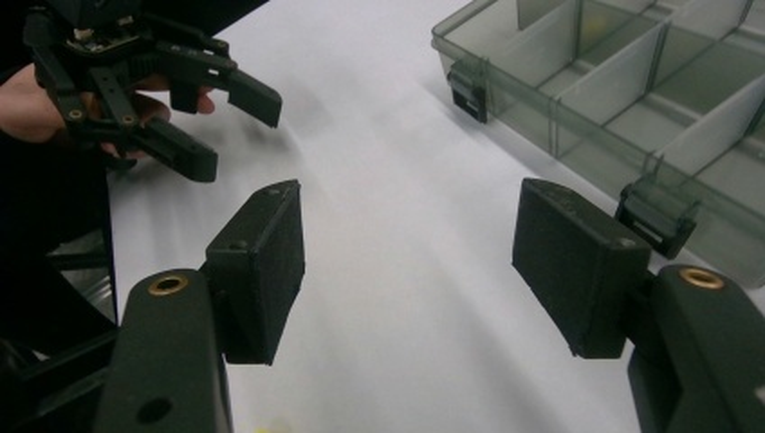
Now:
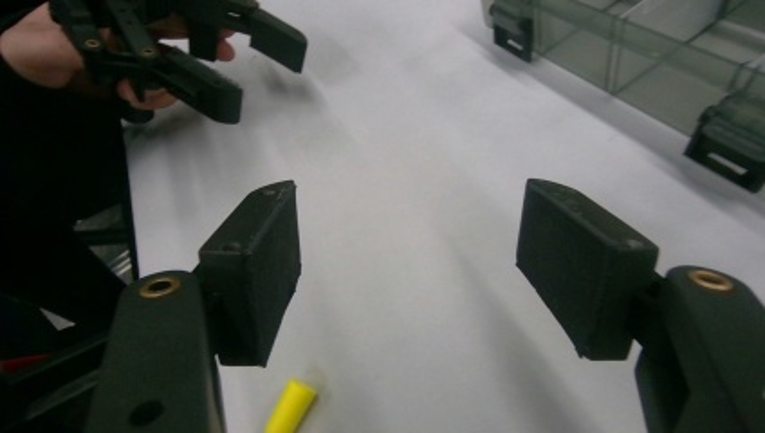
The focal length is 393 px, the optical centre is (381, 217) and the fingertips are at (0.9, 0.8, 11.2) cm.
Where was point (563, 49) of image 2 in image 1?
[513, 115]
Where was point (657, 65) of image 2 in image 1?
[585, 141]
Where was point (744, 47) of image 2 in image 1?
[667, 120]
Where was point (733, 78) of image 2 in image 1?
[644, 163]
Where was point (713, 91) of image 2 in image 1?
[630, 170]
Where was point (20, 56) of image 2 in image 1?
[5, 116]
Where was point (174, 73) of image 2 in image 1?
[153, 138]
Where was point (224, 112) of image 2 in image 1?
[200, 173]
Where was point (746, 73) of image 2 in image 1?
[652, 161]
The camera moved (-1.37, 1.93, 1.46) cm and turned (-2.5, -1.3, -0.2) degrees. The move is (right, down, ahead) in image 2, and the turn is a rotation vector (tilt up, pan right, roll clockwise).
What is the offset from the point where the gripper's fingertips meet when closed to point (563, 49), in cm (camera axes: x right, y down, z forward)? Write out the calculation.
Match in image 1: (513, 115)
Lens distortion: small
With the camera's turn undone = (513, 115) rotated by (2.5, 1.3, 0.2) degrees = (525, 96)
Disparity in y = 96 - 49 = 47 px
Pixels from centre = 96 - 217 = -121 px
Depth = (focal length * move down - pixels from centre * move ahead) / disparity = (393 * 1.93 - (-121) * 1.46) / 47 = (758.49 - (-176.66)) / 47 = 935.15 / 47 = 19.9 cm
Right of the camera = (x - centre x) * depth / focal length = (563 - 381) * 19.9 / 393 = 9.2 cm
Down from the camera = (y - centre y) * depth / focal length = (49 - 217) * 19.9 / 393 = -8.5 cm
Offset = (right, down, depth) - fingertips = (9.2, -8.5, 19.9) - (0.9, 0.8, 11.2) = (8.3, -9.3, 8.7) cm
Is that point where the fingertips would close? no
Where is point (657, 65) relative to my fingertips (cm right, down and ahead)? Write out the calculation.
Match in image 1: (585, 141)
Lens distortion: small
With the camera's turn undone = (585, 141) rotated by (2.5, 1.3, 0.2) degrees = (599, 123)
Disparity in x = 599 - 657 = -58 px
Pixels from centre = 599 - 381 = 218 px
Depth = (focal length * move right - pixels from centre * move ahead) / disparity = (393 * (-1.37) - 218 * 1.46) / (-58) = (-538.41 - 318.28) / (-58) = -856.69 / (-58) = 14.8 cm
Right of the camera = (x - centre x) * depth / focal length = (657 - 381) * 14.8 / 393 = 10.4 cm
Down from the camera = (y - centre y) * depth / focal length = (65 - 217) * 14.8 / 393 = -5.7 cm
Offset = (right, down, depth) - fingertips = (10.4, -5.7, 14.8) - (0.9, 0.8, 11.2) = (9.5, -6.5, 3.6) cm
Is that point where the fingertips would close? no
